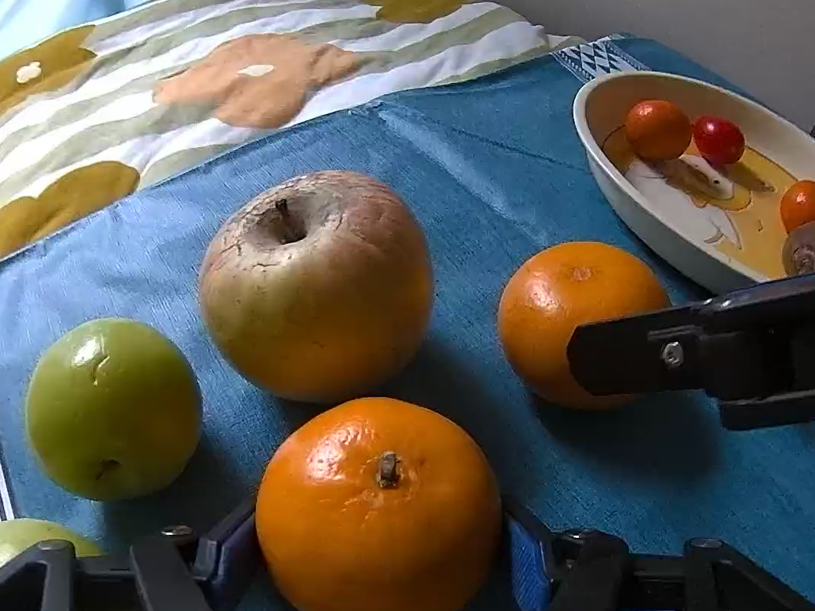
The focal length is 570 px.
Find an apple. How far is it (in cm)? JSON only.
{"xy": [316, 285], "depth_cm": 15.0}
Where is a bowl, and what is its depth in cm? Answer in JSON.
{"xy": [608, 173], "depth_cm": 21.7}
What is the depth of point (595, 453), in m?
0.18
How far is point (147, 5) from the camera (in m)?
0.88
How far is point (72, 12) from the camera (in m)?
1.05
